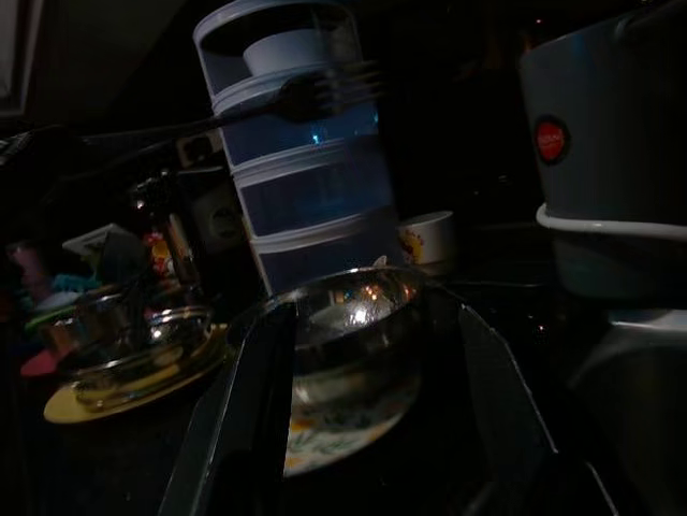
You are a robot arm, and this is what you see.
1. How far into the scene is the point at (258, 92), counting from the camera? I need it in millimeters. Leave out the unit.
589
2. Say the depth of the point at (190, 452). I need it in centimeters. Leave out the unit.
7
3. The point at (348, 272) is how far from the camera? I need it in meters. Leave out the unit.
0.42
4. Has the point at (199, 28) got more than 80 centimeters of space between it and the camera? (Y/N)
N
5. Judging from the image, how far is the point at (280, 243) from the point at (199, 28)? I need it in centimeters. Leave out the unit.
32
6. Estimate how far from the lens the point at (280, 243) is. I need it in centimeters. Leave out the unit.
62
